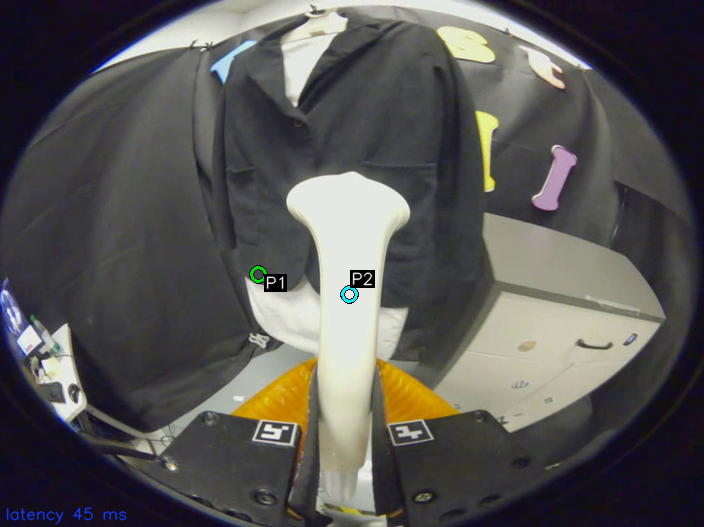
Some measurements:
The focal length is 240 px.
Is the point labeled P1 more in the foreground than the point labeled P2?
No
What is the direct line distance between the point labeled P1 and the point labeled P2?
33.6 centimeters
